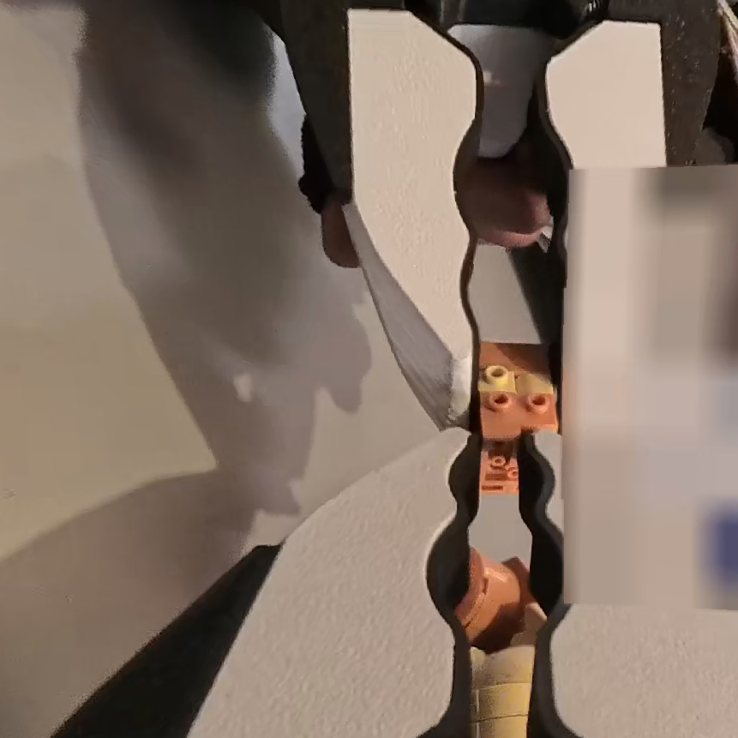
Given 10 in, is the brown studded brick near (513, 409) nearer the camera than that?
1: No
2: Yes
2
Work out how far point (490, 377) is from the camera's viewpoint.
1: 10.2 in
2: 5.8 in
2
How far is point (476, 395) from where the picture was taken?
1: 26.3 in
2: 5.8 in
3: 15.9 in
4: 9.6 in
2
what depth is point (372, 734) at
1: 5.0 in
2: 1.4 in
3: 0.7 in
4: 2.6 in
4
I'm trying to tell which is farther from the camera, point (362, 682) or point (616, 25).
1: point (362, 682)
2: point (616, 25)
2
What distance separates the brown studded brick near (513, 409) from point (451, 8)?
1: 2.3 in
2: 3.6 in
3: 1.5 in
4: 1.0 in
2
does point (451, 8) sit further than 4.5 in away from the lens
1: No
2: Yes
2
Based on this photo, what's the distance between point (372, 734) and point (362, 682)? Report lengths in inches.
0.3 in
